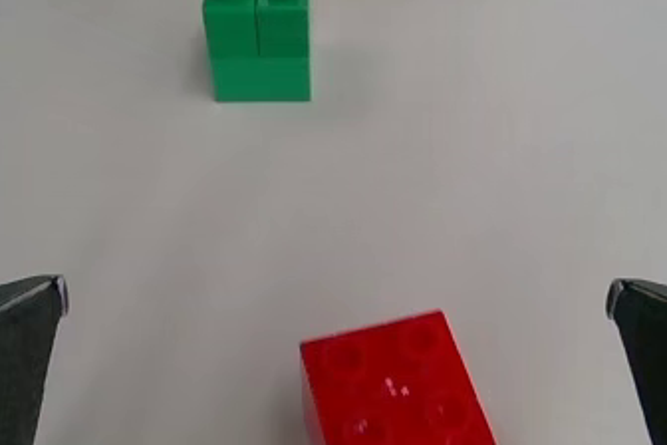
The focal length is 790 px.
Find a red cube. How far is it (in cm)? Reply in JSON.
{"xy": [396, 424], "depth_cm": 14.8}
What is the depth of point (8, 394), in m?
0.083
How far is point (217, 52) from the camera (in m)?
0.232
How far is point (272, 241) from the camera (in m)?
0.219
